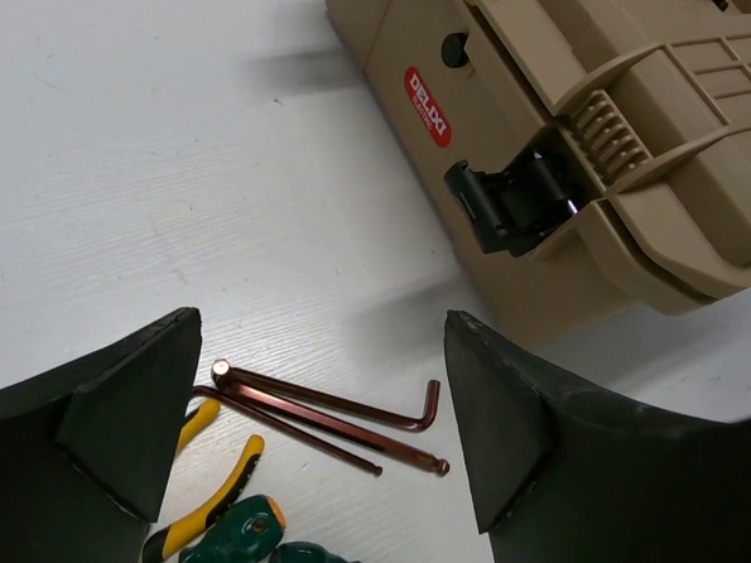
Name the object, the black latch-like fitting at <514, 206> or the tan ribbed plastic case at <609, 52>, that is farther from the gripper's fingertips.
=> The tan ribbed plastic case.
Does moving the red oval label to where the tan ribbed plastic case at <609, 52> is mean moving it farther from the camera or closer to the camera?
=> Closer.
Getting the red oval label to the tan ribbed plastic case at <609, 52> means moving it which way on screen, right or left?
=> Right.
